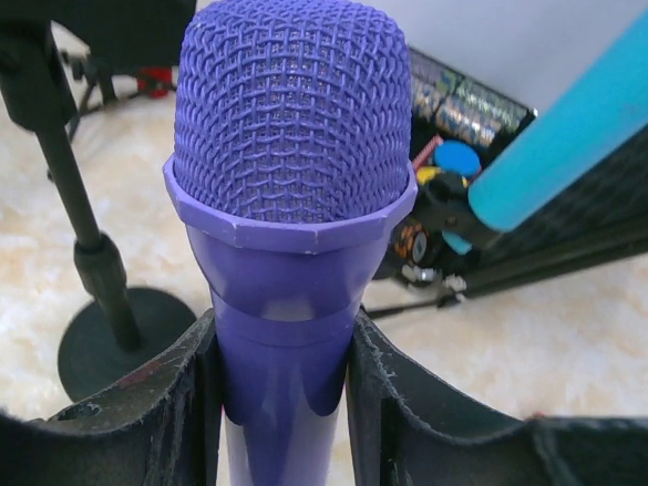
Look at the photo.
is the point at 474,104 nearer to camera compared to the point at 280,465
No
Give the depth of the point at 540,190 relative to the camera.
23 centimeters, roughly.
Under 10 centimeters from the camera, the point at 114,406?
Yes
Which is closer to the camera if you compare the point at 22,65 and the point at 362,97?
The point at 362,97 is closer.
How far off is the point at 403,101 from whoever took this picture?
It's roughly 9 centimeters from the lens.
